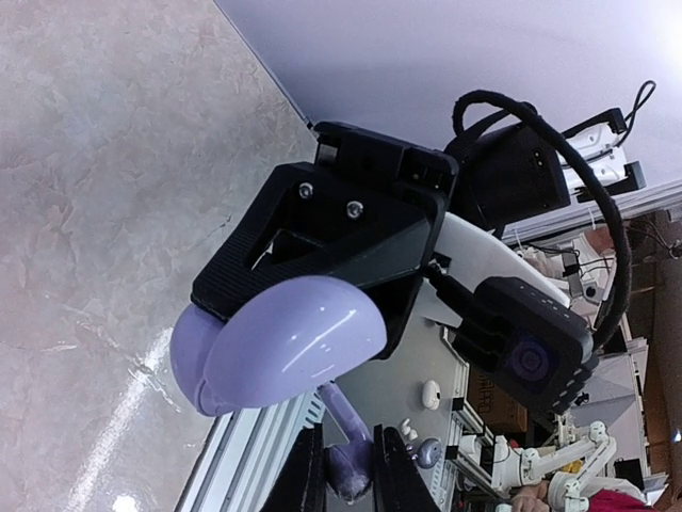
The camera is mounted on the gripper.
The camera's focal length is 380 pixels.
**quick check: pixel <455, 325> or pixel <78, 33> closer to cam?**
Pixel <455, 325>

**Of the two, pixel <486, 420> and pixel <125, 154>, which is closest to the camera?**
Pixel <125, 154>

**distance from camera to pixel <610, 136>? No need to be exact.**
296 mm

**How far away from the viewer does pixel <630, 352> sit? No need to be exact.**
2807 mm

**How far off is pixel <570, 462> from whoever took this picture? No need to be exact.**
730 mm

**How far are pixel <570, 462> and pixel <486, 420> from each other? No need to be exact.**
1898 mm

